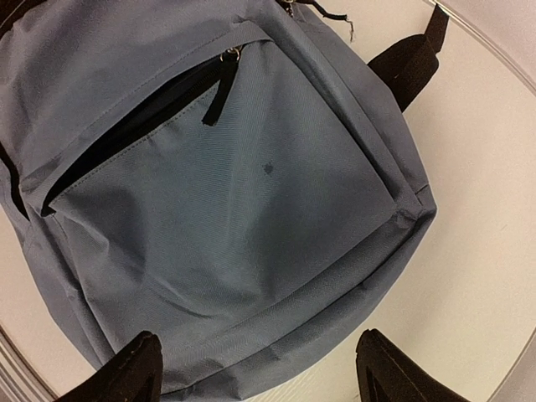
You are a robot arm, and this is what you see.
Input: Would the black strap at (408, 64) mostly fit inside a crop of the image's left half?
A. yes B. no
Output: B. no
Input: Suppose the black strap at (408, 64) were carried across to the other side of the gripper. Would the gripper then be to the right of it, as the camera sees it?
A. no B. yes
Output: B. yes
